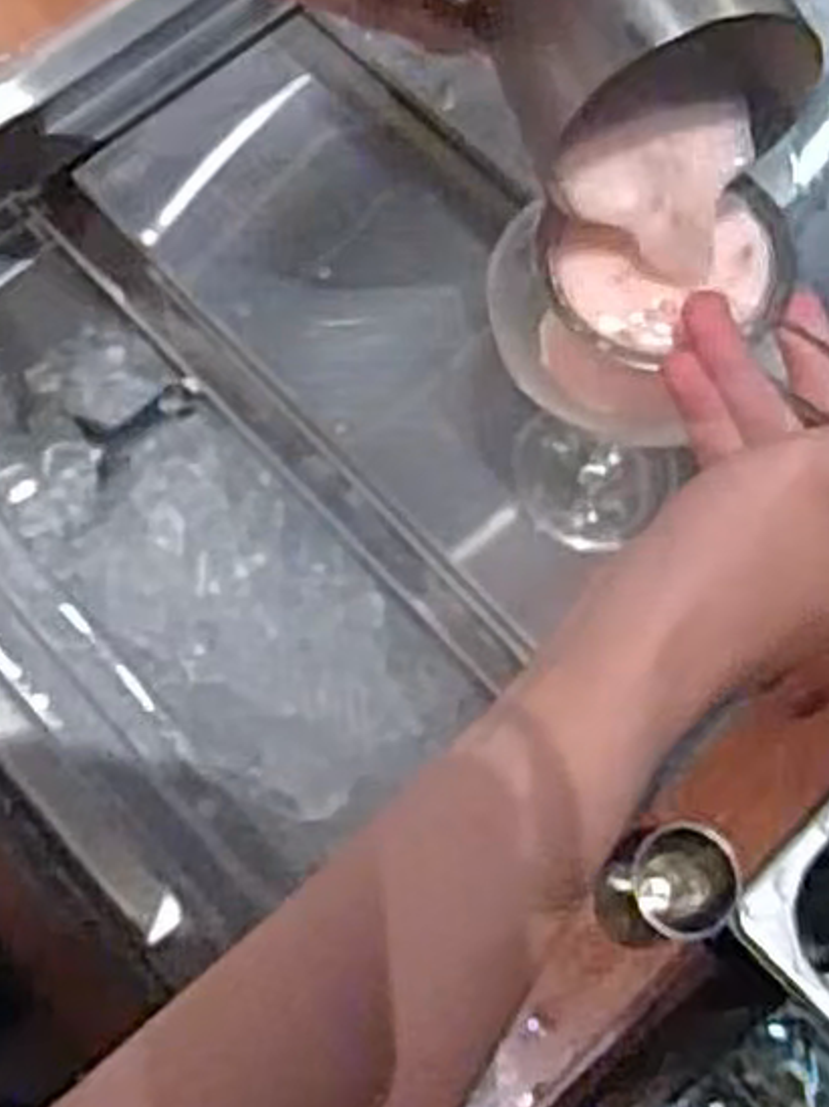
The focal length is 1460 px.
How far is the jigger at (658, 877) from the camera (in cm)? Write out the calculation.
Endpoints: (597, 886), (741, 886)
Real span ≈ 5.0 cm
Span in the image = 741 - 597 = 144 px
Distance from the camera = focal length · real span / span in the image = 1460 · 5.0 / 144 = 50.7 cm
